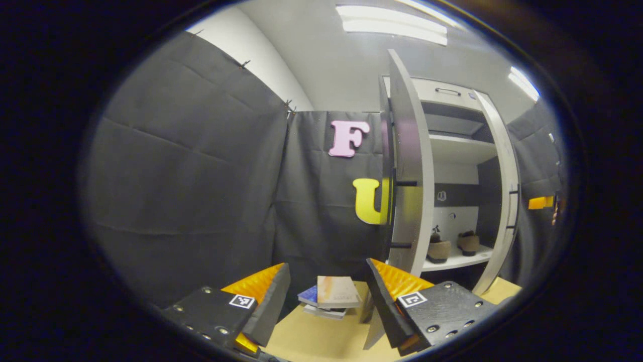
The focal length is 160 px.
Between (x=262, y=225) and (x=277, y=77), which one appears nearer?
(x=262, y=225)

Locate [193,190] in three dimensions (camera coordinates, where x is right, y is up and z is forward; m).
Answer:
(-0.557, -0.034, 0.533)

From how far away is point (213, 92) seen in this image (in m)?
0.544

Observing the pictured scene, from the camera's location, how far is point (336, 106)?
8.433ft

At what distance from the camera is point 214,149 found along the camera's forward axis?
636 millimetres

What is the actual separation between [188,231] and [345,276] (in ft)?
3.221

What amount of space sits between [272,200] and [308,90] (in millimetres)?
2133

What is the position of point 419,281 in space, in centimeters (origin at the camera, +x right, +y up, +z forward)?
(7.3, -8.3, 8.2)

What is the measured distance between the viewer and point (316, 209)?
104.5 centimetres

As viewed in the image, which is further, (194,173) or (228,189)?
(228,189)

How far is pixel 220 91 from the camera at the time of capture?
1.913ft

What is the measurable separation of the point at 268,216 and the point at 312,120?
89.7cm

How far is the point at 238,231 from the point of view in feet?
2.507

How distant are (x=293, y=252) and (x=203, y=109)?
3.583 feet

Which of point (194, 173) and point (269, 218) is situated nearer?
point (194, 173)

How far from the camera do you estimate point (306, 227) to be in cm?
101.9

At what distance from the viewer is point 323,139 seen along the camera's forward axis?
3.786 feet

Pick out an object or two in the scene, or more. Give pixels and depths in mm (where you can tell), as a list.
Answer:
- floor [311, 342]
- shoe cabinet [454, 176]: 587 mm
